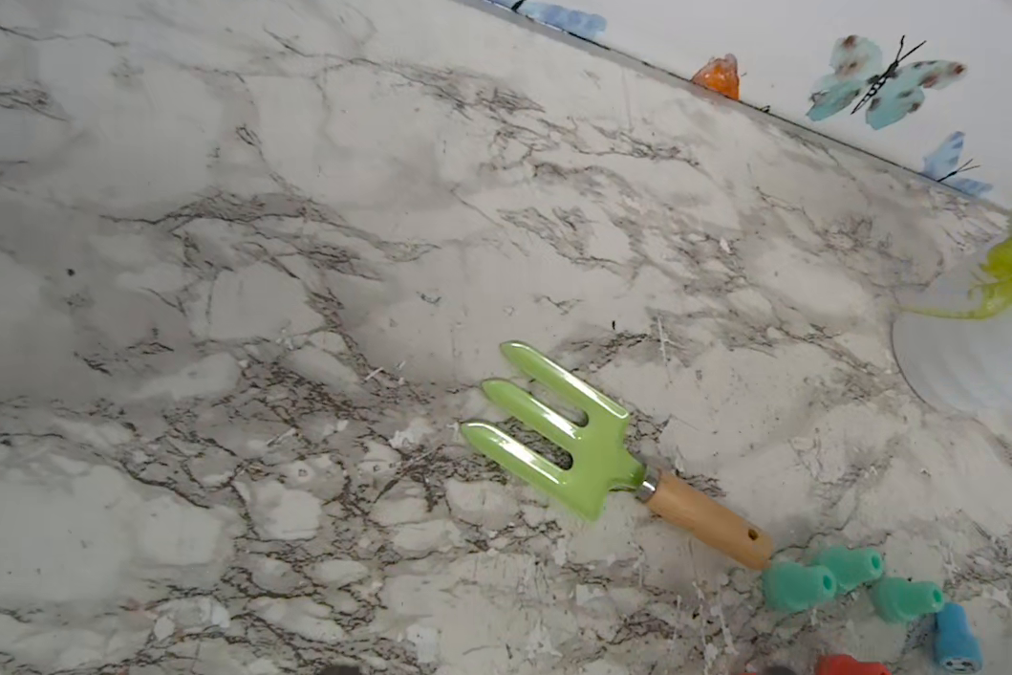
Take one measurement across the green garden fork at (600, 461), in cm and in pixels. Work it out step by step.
True size ≈ 19.0 cm
Edge pixels: (482, 384), (762, 568)
Size in the image = √((762 - 482)² + (568 - 384)²) = 335 px
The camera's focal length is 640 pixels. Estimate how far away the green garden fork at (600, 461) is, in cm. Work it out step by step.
Depth = focal length · true size / size in the image = 640 · 19.0 / 335 = 36.3 cm
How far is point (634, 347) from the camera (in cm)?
41.8
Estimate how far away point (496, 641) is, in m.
0.31
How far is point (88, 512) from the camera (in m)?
0.26
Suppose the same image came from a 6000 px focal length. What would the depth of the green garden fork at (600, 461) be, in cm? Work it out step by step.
Depth = focal length · true size / size in the image = 6000 · 19.0 / 335 = 340.3 cm
